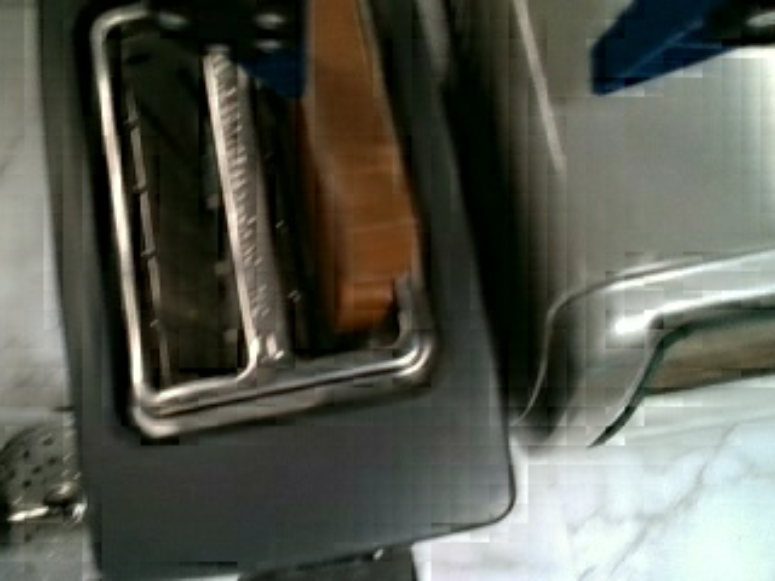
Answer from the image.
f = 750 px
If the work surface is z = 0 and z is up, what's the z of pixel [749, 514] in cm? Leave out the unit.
0
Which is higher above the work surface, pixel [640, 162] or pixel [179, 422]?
pixel [640, 162]
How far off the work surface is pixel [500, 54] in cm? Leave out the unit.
19
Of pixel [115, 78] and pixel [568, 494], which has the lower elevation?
pixel [568, 494]
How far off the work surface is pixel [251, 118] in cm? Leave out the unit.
18
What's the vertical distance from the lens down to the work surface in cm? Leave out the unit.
41
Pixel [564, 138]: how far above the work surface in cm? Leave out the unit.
21
